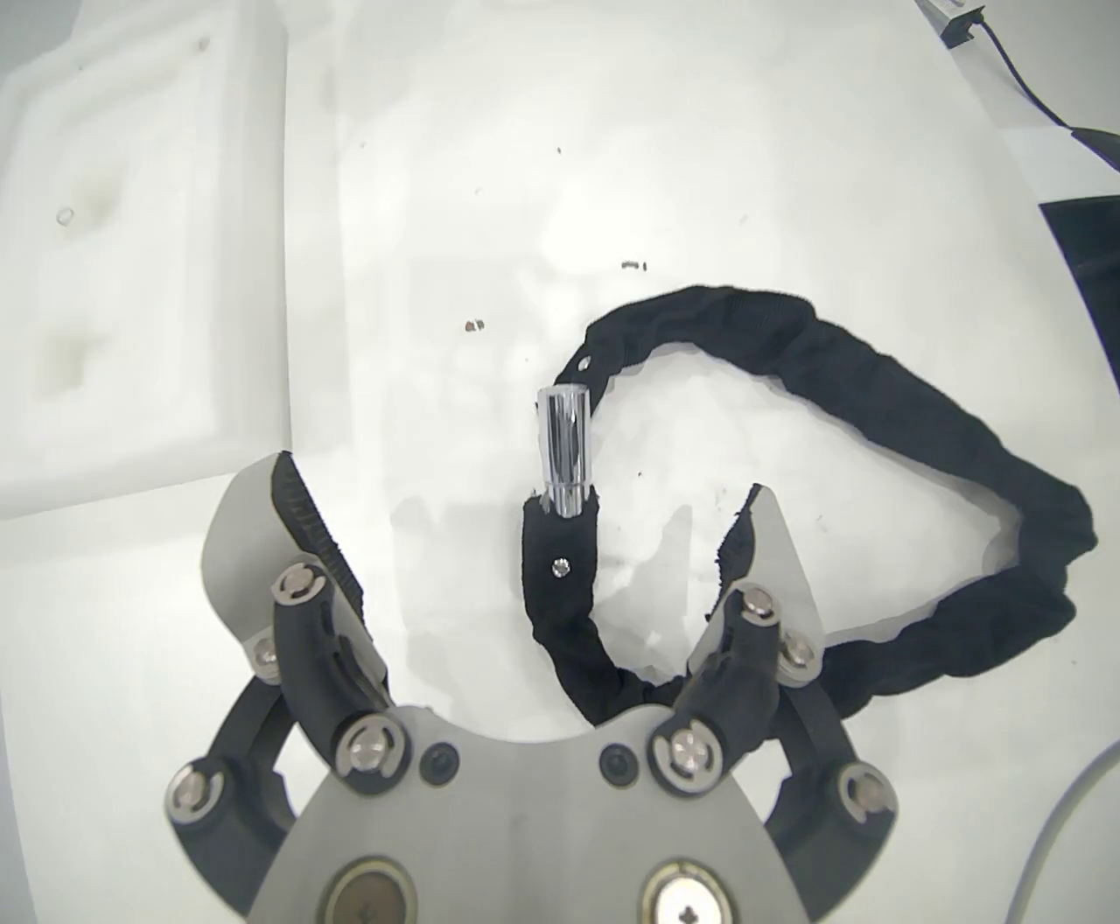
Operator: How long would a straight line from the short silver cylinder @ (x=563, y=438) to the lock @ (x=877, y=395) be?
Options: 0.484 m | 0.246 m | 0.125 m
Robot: 0.125 m
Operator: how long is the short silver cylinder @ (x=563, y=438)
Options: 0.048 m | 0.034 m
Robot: 0.048 m
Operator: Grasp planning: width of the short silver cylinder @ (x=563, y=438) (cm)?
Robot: 1.7 cm
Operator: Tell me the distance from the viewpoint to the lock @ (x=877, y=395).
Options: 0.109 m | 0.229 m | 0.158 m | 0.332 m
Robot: 0.158 m
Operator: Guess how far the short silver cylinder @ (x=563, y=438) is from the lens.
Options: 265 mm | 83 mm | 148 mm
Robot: 148 mm
